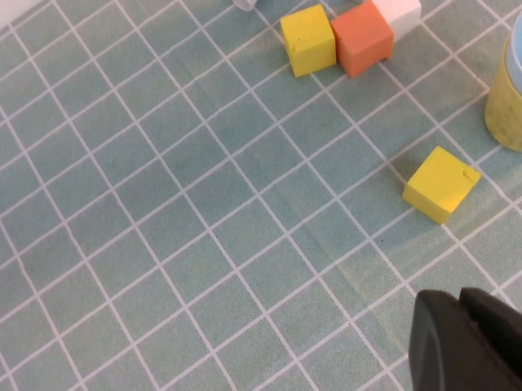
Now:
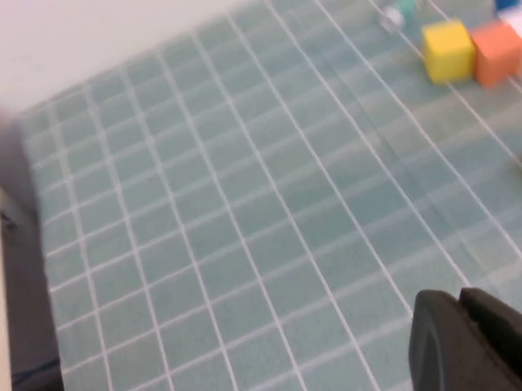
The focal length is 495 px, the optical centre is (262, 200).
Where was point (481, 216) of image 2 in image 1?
[356, 235]
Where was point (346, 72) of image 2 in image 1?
[201, 68]
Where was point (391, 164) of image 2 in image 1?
[260, 182]
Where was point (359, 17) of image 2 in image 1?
out of view
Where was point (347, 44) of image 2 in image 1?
[199, 29]
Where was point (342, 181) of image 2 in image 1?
[211, 208]
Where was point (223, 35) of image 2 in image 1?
[51, 25]
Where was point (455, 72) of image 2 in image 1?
[318, 61]
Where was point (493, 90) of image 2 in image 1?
[359, 79]
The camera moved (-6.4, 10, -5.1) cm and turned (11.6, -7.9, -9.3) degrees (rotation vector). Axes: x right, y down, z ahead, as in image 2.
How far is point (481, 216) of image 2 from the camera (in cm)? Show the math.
Same point in image 1: (356, 235)
Lens distortion: small
With the camera's turn undone = (356, 235) rotated by (-11.6, 7.9, 9.3) degrees = (418, 364)
Shift in y = 364 - 216 = 148 px
Pixels from centre = 364 - 200 = 164 px
Depth = (focal length * move down - pixels from centre * move ahead) / shift = (495 * 10 - 164 * (-5.1)) / 148 = (4950 - (-836.4)) / 148 = 5786.4 / 148 = 39.1 cm
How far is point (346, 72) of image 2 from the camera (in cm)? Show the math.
Same point in image 1: (201, 68)
Lens distortion: small
With the camera's turn undone = (201, 68) rotated by (-11.6, 7.9, 9.3) degrees = (284, 169)
Shift in y = 169 - 72 = 97 px
Pixels from centre = 169 - 200 = -31 px
Depth = (focal length * move down - pixels from centre * move ahead) / shift = (495 * 10 - (-31) * (-5.1)) / 97 = (4950 - 158.1) / 97 = 4791.9 / 97 = 49.4 cm
